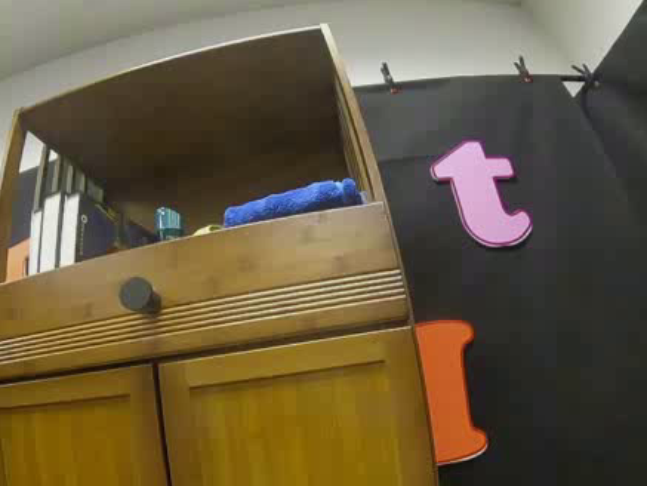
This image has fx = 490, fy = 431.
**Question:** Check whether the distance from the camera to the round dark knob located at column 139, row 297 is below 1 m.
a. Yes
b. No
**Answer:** a.

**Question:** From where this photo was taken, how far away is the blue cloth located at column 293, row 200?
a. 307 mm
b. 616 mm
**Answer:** b.

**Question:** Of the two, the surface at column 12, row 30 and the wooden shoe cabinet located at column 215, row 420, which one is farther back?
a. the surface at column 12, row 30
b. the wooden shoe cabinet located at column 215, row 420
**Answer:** a.

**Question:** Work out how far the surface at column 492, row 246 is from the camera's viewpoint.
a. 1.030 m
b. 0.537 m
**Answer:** a.

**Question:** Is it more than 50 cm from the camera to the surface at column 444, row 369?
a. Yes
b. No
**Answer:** a.

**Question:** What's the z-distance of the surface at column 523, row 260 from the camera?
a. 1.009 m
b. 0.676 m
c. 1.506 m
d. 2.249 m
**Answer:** a.

